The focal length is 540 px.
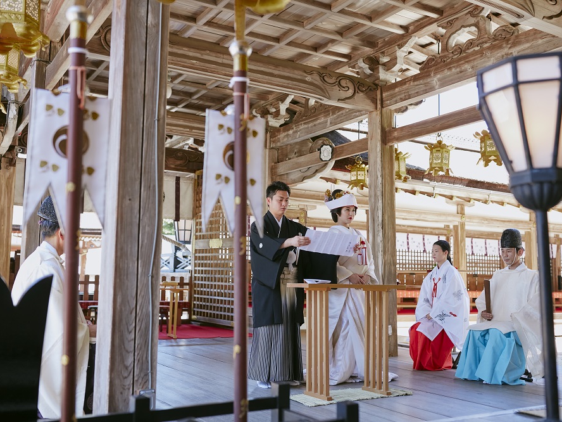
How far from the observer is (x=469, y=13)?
212 inches

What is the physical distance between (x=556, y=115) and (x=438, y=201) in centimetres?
1246

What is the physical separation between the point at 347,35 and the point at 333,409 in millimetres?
4042

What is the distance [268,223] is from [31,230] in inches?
102

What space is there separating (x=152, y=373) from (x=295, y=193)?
8.86m

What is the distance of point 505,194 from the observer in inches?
471

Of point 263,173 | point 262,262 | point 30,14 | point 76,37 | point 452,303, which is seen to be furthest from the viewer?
point 452,303

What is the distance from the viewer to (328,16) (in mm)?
5426

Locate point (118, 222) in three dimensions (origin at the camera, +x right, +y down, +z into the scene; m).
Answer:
(-0.73, 0.05, 2.40)

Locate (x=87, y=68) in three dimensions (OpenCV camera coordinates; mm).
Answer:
(-2416, -1775, 6734)

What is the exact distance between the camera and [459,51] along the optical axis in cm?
551

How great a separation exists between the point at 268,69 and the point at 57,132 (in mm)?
4366

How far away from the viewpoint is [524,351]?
4.73 m

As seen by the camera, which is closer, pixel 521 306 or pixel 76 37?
pixel 76 37

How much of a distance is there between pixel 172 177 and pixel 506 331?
23.7ft

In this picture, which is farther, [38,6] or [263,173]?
[38,6]

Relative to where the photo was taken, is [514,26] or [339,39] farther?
[339,39]

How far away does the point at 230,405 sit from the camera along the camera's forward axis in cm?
180

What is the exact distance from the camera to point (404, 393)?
13.2ft

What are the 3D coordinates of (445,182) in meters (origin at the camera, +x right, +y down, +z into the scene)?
(3.29, -0.56, 10.87)

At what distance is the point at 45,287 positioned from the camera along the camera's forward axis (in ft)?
5.22

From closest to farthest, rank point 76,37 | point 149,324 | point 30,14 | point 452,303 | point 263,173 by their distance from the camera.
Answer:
1. point 76,37
2. point 263,173
3. point 149,324
4. point 30,14
5. point 452,303

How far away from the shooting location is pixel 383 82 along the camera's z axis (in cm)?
643
